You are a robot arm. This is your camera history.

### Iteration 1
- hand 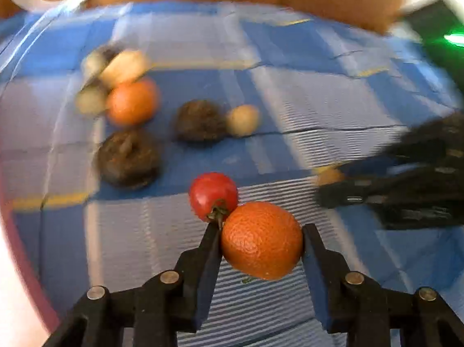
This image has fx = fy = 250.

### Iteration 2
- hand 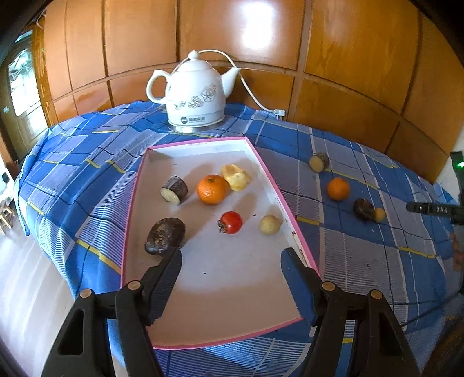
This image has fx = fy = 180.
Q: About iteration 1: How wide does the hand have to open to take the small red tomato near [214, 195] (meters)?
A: 0.026 metres or so.
